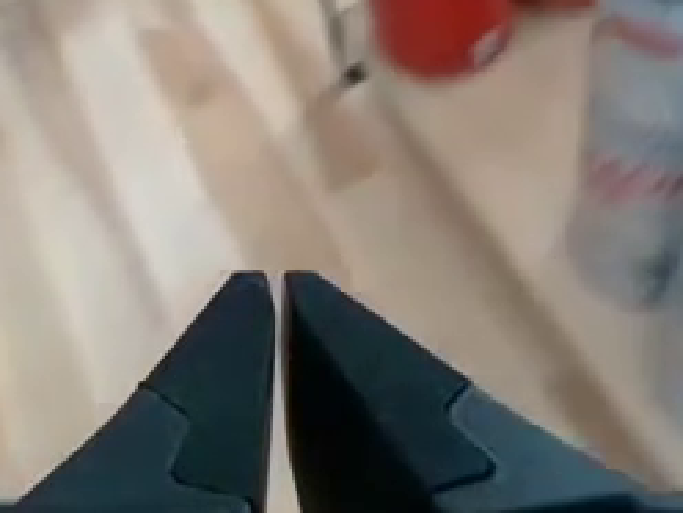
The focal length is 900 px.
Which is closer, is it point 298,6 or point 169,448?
point 169,448

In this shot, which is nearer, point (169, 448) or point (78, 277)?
point (169, 448)

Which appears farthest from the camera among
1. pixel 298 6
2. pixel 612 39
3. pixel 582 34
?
pixel 298 6

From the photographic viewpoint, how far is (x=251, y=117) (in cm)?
48.2

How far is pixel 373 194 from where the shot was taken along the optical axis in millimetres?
446

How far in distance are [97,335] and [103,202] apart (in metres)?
0.079

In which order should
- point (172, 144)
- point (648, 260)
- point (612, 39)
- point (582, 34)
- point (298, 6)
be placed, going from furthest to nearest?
point (298, 6)
point (172, 144)
point (582, 34)
point (648, 260)
point (612, 39)

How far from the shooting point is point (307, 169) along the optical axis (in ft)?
1.509

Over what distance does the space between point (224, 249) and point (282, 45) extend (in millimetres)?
135

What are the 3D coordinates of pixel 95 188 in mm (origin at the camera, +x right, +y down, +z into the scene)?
(-134, -36, 473)

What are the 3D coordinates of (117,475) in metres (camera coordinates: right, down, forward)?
(-0.015, 0.015, 0.061)

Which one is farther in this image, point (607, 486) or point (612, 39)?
point (612, 39)

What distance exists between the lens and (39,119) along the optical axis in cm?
50.7

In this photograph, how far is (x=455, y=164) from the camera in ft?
1.302

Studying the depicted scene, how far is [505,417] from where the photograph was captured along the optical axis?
0.074 meters

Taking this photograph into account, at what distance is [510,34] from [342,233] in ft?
0.392

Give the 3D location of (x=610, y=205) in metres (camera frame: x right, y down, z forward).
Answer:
(0.086, -0.018, 0.310)

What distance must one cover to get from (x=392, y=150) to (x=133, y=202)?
0.137m

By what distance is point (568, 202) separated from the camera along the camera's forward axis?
380mm

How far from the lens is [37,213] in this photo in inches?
18.51

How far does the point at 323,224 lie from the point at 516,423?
1.218 feet

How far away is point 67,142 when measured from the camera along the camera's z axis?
494mm

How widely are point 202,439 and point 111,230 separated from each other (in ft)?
1.338
